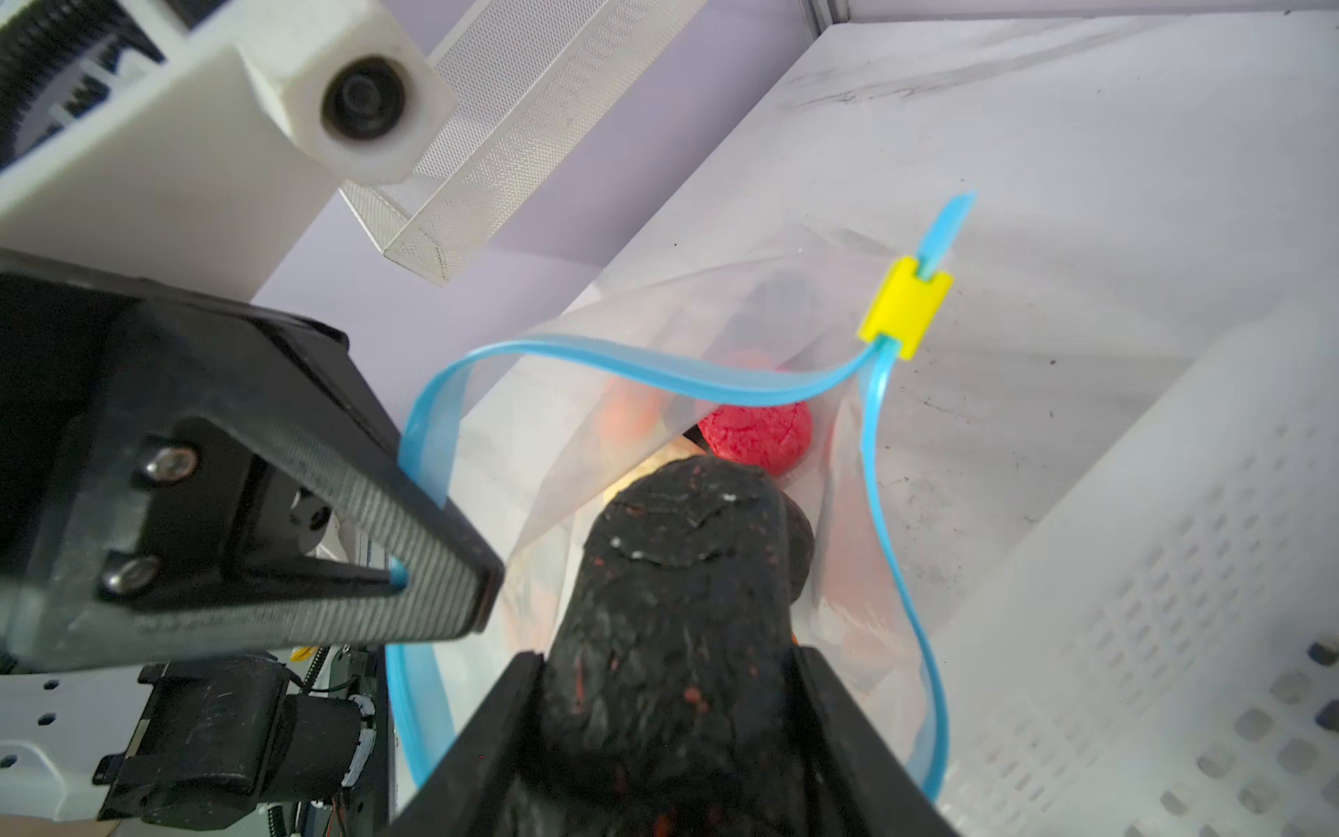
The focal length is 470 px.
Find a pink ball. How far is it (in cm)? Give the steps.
Position in the image: (764, 437)
Edge pixels: (707, 442), (811, 438)
Apparent span = sqrt((811 - 707)^2 + (442 - 438)^2) = 104 px
Real span ≈ 6.1 cm
Distance = focal length * real span / apparent span = 470 * 6.1 / 104 = 27.6 cm
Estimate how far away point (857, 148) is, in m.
0.393
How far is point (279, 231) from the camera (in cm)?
11.9
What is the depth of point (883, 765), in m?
0.064
